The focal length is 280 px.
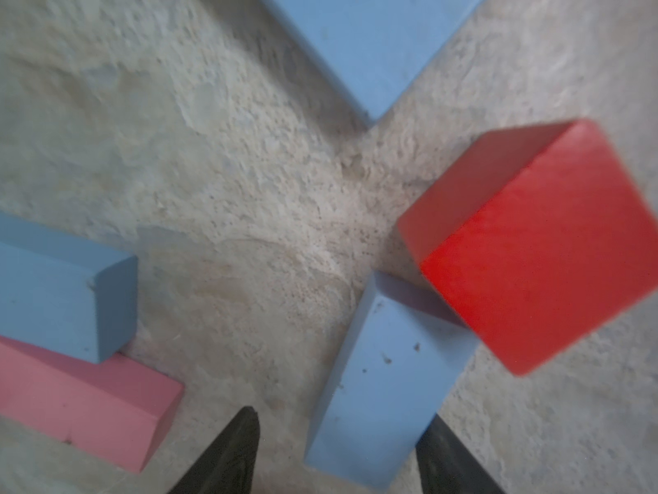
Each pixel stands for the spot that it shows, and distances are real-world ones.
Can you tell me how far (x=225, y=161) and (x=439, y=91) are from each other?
0.05m

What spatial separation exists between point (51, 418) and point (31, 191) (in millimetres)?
66

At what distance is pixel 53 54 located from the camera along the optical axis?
2.72 inches

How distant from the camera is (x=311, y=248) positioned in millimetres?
76

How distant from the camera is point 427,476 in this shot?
0.07m

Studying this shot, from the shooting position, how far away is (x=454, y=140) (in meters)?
0.07

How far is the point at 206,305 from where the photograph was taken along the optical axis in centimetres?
8.5

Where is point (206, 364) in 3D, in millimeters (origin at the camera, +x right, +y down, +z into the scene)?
(-40, 36, 91)

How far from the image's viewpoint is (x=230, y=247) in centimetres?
7.9

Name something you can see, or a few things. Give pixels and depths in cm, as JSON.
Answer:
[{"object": "blue brick", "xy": [386, 376], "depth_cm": 6.9}]

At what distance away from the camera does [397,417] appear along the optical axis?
0.239 ft

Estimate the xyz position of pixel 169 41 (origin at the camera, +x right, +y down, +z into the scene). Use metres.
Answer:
(-0.036, -0.044, 0.066)

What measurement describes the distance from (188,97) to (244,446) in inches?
3.52

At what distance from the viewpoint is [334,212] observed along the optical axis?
0.238 feet

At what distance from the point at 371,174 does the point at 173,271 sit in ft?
0.21
